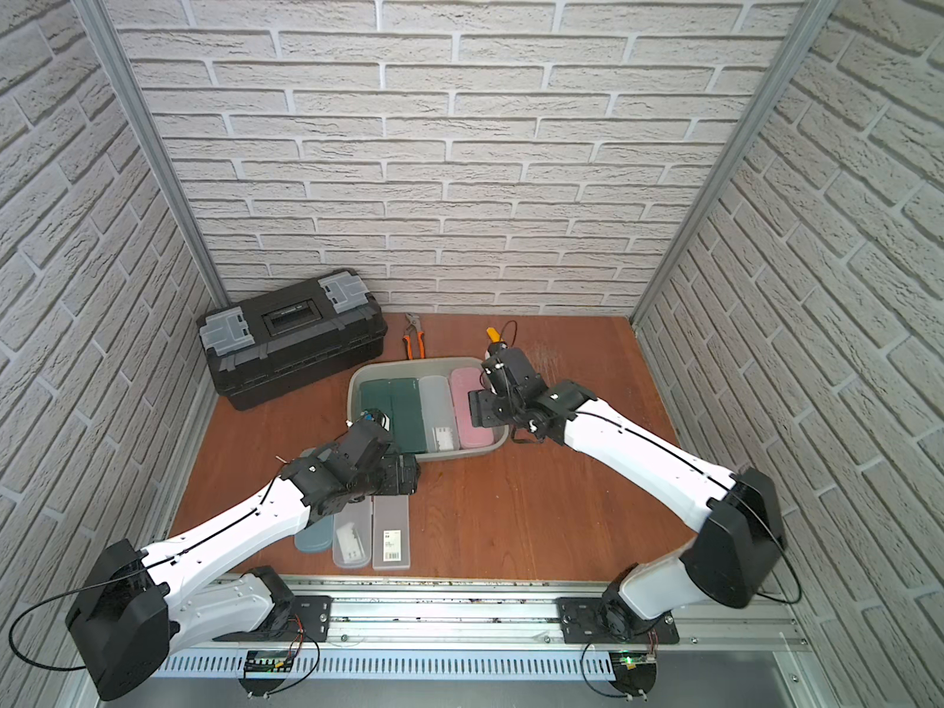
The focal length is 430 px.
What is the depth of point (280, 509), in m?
0.523
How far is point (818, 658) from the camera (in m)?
0.724
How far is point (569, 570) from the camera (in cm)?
82.1
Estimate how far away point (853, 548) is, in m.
0.655
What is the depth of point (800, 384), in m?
0.741
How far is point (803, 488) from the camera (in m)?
0.737
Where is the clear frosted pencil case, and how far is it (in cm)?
(438, 424), 99.5 cm
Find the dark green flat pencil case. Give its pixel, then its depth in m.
(407, 426), 0.979 m
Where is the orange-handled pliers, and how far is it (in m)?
(413, 328), 1.199 m
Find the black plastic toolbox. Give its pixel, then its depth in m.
(263, 351), 0.930 m
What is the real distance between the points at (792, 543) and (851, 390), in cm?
30.1
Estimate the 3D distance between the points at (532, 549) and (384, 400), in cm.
44.5
